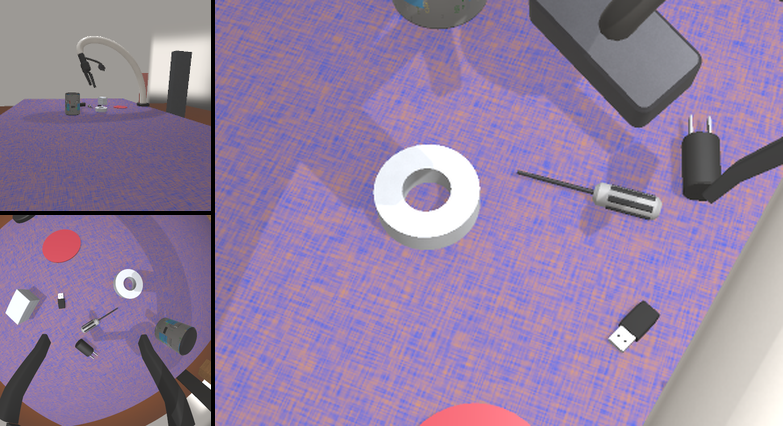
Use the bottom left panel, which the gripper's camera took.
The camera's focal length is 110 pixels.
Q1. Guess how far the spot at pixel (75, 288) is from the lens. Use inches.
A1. 8.7

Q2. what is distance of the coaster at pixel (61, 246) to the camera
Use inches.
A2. 7.3

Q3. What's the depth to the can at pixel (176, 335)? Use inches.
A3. 8.0

